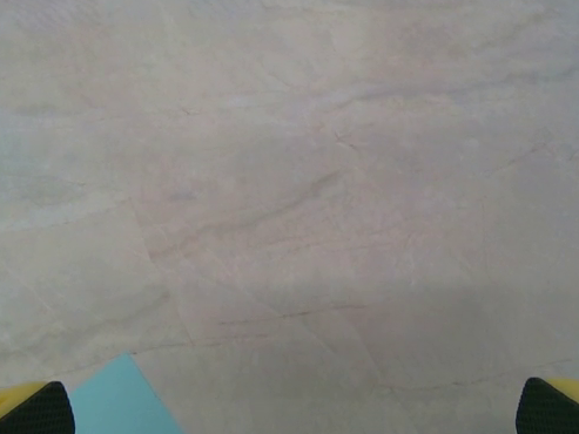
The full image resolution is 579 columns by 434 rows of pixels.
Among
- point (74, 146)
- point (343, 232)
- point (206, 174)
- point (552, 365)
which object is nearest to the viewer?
point (552, 365)

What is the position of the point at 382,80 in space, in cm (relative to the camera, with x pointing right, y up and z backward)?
(5.3, 7.7, -26.3)

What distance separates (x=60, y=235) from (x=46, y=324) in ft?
0.149

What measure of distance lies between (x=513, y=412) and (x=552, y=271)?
0.201 ft

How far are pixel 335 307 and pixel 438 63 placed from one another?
16.6 cm

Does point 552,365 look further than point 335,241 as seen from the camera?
No

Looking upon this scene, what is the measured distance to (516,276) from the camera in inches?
7.27

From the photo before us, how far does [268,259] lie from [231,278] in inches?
0.69

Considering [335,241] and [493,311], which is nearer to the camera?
[493,311]

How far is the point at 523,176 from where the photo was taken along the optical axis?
21.4cm

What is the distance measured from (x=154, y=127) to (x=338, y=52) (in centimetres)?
11.9

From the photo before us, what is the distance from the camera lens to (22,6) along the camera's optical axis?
0.349 m

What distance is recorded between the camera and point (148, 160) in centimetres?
24.1

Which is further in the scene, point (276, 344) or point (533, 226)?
point (533, 226)

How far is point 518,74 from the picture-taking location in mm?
257

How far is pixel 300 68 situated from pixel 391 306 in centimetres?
15.9

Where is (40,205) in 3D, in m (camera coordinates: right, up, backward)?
(-0.124, 0.005, -0.228)

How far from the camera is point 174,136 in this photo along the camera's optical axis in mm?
249

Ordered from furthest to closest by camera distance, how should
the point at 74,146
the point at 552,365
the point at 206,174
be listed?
1. the point at 74,146
2. the point at 206,174
3. the point at 552,365

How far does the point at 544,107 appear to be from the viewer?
0.240 m

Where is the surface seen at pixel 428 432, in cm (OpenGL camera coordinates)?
(4.7, -7.3, -15.3)

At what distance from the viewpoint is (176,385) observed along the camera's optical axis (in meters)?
0.169

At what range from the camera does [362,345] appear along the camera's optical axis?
173 mm
